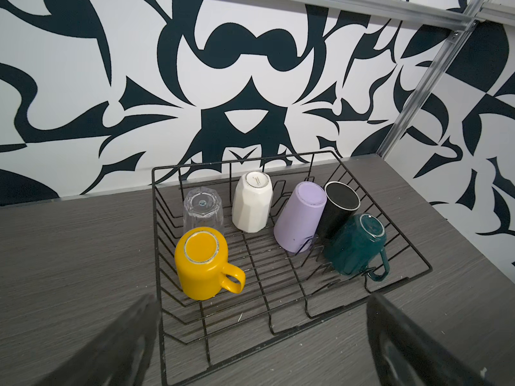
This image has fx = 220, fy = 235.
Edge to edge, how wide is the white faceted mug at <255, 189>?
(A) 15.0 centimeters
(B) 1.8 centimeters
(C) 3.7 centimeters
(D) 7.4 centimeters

(D) 7.4 centimeters

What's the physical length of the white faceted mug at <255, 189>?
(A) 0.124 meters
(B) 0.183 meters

(A) 0.124 meters

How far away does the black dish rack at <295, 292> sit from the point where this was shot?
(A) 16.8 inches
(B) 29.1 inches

(A) 16.8 inches

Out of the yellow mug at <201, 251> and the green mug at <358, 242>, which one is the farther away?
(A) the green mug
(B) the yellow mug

(A) the green mug

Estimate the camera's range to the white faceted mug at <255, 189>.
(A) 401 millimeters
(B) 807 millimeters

(A) 401 millimeters

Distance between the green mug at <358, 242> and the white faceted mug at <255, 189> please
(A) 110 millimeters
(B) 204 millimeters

(B) 204 millimeters

